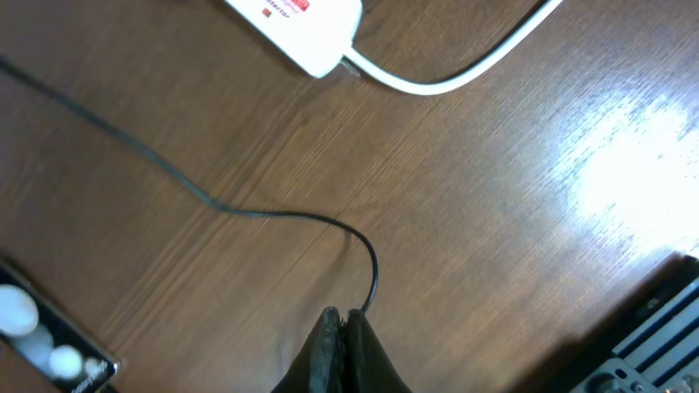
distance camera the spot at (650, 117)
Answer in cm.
About 27.8 centimeters from the camera.
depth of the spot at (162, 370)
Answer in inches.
Maybe 14.2 inches.
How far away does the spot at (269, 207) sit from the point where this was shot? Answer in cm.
It's about 31.8 centimeters away.
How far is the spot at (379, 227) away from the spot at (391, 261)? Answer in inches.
About 1.3 inches apart.
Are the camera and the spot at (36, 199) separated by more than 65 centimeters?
no
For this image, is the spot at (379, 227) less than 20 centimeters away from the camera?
no
